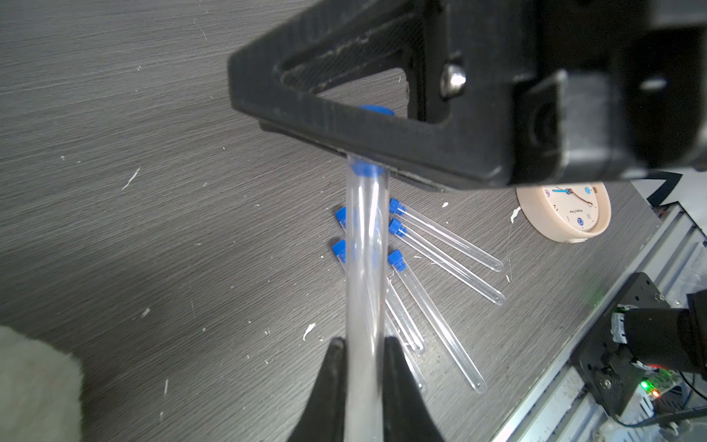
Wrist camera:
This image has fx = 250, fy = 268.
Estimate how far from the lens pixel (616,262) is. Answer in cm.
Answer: About 36.6 cm.
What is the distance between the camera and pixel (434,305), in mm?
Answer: About 266 mm.
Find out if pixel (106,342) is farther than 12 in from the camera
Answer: No.
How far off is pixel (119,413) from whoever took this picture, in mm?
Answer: About 179 mm.
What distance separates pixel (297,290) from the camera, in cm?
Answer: About 23.7 cm.
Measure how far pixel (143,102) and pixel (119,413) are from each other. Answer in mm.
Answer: About 261 mm.
